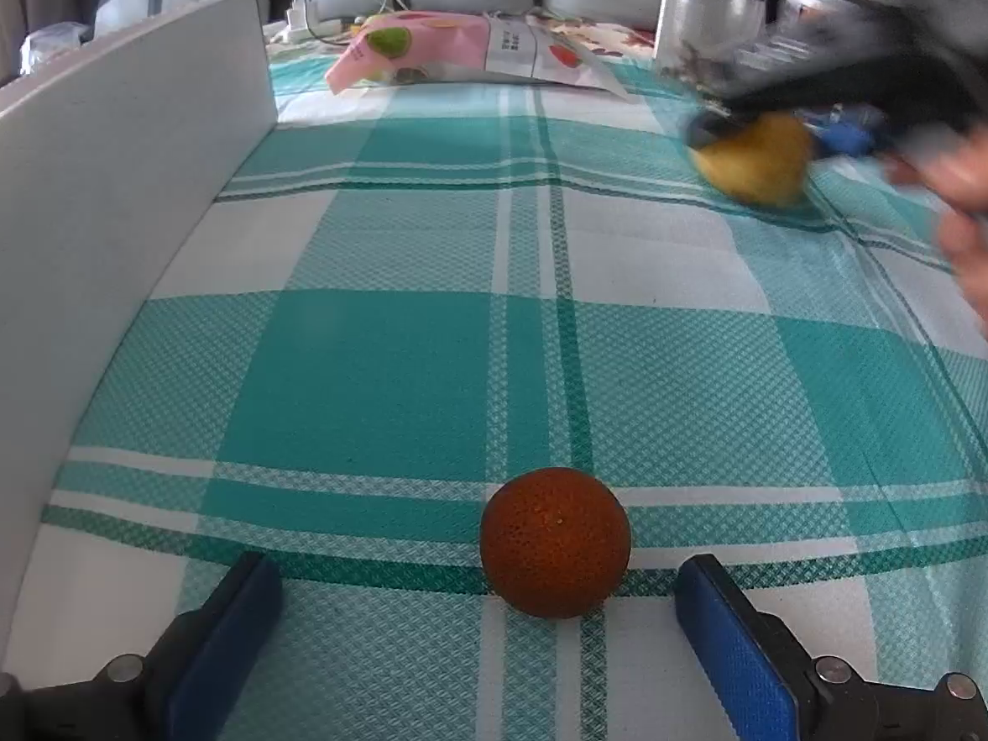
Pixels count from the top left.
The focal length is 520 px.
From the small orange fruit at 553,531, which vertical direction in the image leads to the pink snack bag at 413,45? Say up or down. Up
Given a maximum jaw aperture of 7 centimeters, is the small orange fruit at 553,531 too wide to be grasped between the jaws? No
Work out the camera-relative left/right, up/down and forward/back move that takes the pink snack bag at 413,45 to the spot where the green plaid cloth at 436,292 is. 3.0 centimeters to the right, 21.7 centimeters down, 12.1 centimeters back
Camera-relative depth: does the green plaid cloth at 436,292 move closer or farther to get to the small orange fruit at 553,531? Closer
